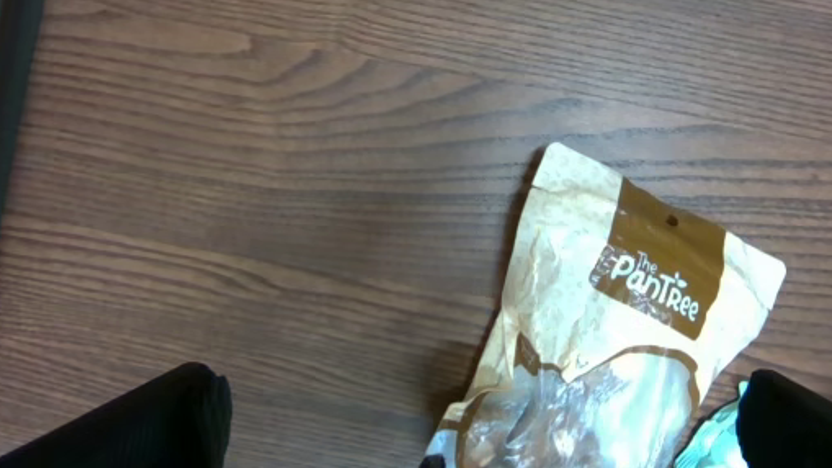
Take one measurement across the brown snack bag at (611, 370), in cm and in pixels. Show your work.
Physical span ~ 11.4 cm
Edge pixels: (494, 324), (696, 404)
Apparent span = sqrt((696 - 494)**2 + (404 - 324)**2) = 217 px
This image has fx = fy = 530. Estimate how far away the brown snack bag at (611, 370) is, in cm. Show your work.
Depth = focal length * physical span / apparent span = 530 * 11.4 / 217 = 27.8 cm
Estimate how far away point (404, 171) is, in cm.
29.6
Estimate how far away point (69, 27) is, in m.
0.30
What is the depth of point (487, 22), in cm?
29.5
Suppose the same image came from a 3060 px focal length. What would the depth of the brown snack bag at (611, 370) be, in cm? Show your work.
Depth = focal length * physical span / apparent span = 3060 * 11.4 / 217 = 160.8 cm
